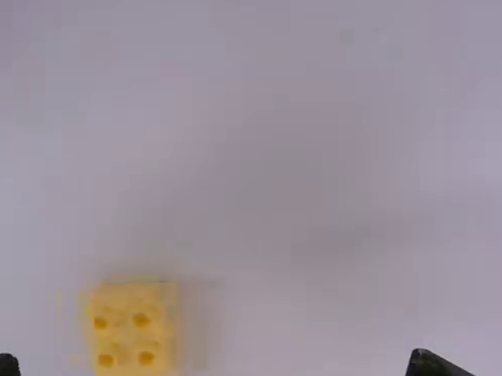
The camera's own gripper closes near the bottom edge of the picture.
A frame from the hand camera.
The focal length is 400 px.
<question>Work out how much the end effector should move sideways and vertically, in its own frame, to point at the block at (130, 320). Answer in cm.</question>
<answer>Left 3.2 centimetres, then down 2.9 centimetres</answer>
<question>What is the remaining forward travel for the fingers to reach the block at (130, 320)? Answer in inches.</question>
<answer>~2.2 inches</answer>
